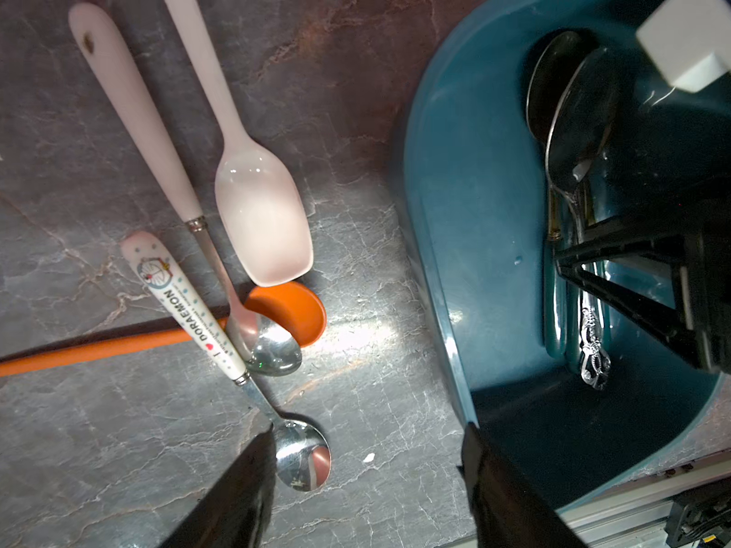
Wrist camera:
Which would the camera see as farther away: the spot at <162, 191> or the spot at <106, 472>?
The spot at <106, 472>.
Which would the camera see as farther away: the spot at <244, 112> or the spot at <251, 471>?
The spot at <244, 112>.
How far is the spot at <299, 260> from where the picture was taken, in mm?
Roughly 154 mm.
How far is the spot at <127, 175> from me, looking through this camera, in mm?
Roughly 142 mm.
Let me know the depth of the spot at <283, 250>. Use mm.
Roughly 152 mm.
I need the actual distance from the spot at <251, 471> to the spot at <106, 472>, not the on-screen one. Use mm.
Roughly 172 mm.
